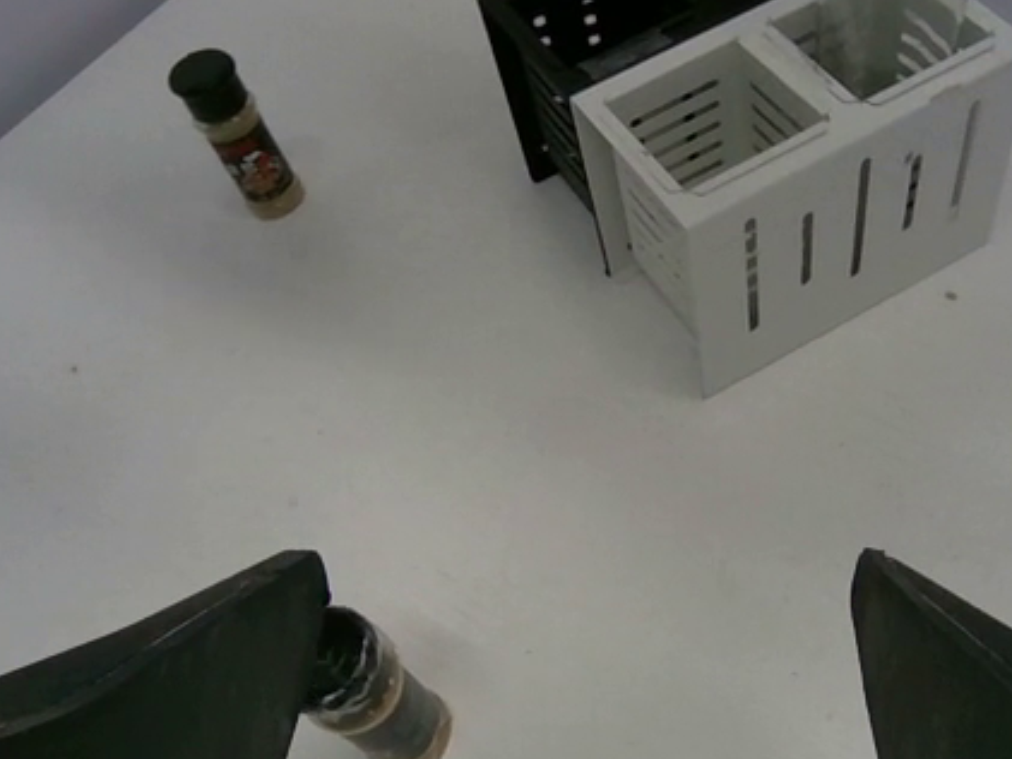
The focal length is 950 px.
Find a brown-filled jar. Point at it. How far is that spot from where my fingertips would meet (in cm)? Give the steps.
Where the fingertips would meet: pixel (585, 573), depth ≈ 14.9 cm
Brown-filled jar: pixel (381, 702), depth ≈ 35.8 cm
Ahead = object depth - fingertip depth = 35.8 - 14.9 = 20.9 cm
Right of the fingertips ≈ -8.7 cm
Down from the fingertips ≈ 7.3 cm
Distance = sqrt(ahead^2 + right^2 + down^2) = sqrt(20.9^2 + (-8.7)^2 + 7.3^2) = 23.8 cm
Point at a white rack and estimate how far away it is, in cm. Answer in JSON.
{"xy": [818, 193], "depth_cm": 42.5}
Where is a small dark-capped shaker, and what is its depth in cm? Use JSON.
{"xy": [243, 133], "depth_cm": 58.1}
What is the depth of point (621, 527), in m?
0.472
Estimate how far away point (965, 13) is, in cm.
43.9
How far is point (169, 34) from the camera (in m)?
0.775
